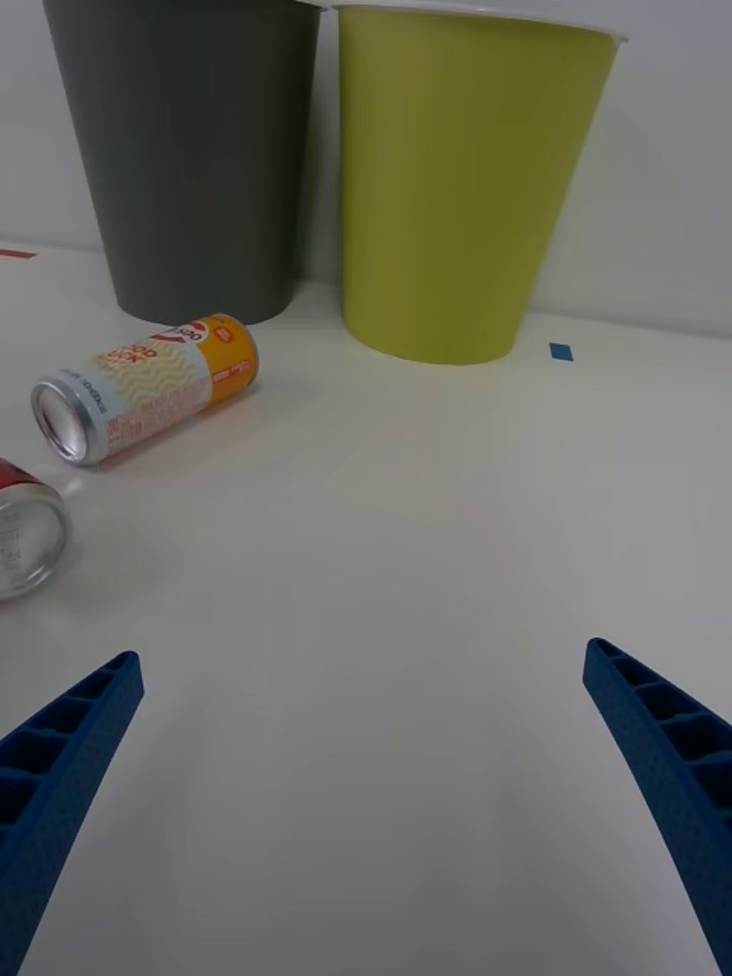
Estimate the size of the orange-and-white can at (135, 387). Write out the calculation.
Real size ≈ 13.8 cm
Edges: (44, 432), (248, 333)
Apparent size = √((248 - 44)² + (432 - 333)²) = 227 px
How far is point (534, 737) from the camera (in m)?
0.224
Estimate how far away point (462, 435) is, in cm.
40.1
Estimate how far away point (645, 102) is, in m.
0.504
